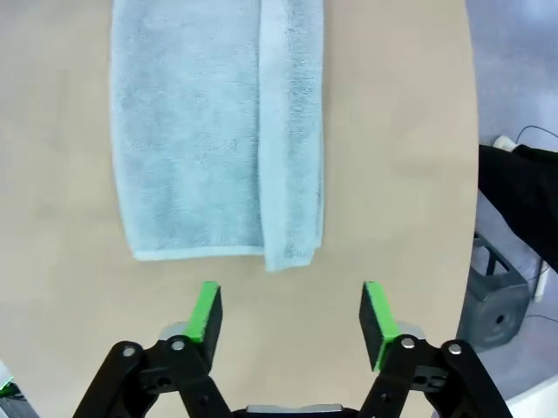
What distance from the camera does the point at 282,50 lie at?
202 millimetres

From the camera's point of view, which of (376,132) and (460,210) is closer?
(376,132)

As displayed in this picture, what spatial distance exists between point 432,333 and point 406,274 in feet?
0.273

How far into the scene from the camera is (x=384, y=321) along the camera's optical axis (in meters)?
0.111

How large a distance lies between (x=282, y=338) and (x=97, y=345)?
19.6cm

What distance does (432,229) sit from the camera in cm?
24.8

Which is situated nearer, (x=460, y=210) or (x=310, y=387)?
(x=460, y=210)

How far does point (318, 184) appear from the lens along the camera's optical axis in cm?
22.8

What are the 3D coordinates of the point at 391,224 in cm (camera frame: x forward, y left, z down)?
(24.4, -9.0, 0.7)

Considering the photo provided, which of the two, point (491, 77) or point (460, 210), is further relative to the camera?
point (491, 77)

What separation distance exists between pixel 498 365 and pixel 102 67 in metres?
2.203

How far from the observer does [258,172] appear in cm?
22.8

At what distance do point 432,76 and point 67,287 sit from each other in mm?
375

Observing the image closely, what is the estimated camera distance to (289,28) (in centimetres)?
19.8

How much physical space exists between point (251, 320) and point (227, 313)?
0.022 metres

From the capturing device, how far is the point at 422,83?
21.2 cm

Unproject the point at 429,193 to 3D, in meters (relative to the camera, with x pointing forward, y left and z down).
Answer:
(0.238, -0.122, -0.018)

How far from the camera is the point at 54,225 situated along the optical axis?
0.235m

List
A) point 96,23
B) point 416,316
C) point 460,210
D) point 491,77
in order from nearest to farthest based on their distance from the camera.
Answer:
1. point 96,23
2. point 460,210
3. point 416,316
4. point 491,77

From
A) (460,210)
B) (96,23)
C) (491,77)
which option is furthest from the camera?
(491,77)

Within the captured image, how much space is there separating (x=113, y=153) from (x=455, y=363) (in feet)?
0.821

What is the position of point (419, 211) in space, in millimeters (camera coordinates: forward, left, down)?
(242, -114, -3)

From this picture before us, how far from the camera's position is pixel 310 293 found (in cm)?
26.0
